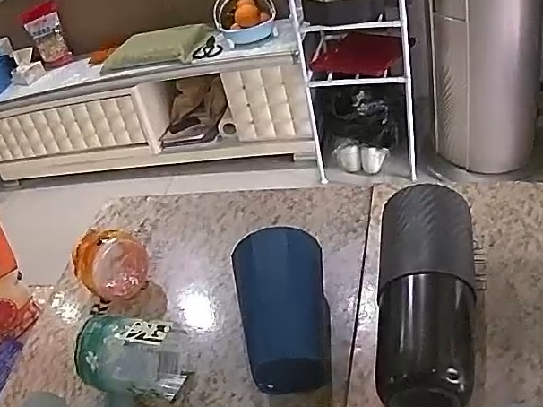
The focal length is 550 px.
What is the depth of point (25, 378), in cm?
47.3
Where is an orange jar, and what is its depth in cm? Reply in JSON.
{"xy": [111, 262], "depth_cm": 48.8}
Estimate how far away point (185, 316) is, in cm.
49.7
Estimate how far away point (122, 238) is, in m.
0.497
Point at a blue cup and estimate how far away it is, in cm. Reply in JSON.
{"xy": [281, 311], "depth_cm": 40.1}
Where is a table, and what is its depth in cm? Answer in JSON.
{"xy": [540, 223], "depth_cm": 50.1}
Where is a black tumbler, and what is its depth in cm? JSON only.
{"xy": [427, 305], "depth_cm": 37.2}
